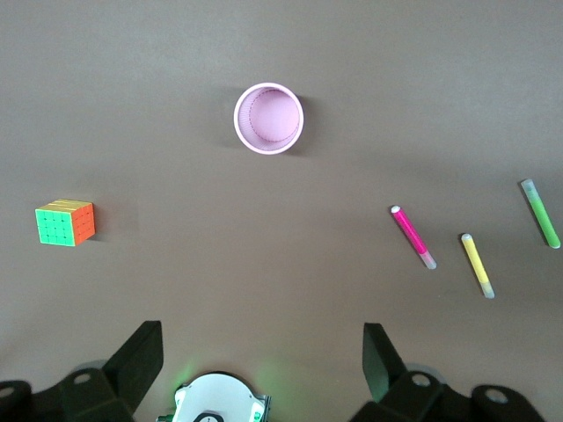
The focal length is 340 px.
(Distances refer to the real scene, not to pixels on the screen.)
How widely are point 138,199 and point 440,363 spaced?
64.2 cm

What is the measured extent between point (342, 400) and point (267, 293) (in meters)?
0.291

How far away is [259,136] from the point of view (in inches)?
21.01

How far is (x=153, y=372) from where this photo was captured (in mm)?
140

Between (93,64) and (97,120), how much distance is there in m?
0.083

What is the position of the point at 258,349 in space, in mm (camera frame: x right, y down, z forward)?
(-51, 267, 672)

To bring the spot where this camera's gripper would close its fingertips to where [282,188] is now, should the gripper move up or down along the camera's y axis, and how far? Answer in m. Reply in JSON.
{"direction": "up", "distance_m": 0.105}

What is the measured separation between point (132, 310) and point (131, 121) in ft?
1.181

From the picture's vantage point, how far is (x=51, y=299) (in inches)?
26.14

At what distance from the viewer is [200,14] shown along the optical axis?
1.613 ft

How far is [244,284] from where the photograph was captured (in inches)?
24.72

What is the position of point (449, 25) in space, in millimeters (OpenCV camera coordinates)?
(233, -268, 477)

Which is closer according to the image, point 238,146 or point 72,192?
point 238,146

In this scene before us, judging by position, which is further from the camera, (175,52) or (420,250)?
(420,250)

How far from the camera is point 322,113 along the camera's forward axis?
52.5 centimetres

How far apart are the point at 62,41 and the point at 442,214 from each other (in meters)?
0.657

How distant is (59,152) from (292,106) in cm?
39.9

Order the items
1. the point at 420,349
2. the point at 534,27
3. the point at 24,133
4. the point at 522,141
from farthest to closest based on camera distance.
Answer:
the point at 420,349, the point at 24,133, the point at 522,141, the point at 534,27

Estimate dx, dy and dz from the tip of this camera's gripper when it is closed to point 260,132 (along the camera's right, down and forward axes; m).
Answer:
(-0.026, -0.191, 0.371)

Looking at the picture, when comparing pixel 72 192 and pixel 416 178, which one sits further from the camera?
pixel 72 192

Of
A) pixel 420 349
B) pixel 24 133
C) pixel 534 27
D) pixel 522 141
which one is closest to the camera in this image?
pixel 534 27

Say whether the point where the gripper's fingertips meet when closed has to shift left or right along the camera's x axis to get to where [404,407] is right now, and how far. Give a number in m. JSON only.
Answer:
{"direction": "right", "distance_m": 0.042}

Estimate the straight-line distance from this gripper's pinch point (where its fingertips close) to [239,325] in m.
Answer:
0.521

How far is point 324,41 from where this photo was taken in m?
0.493

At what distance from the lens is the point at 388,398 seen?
95 millimetres

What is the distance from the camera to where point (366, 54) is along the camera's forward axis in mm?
495

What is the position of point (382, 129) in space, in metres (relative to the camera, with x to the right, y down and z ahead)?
(0.152, -0.132, 0.527)
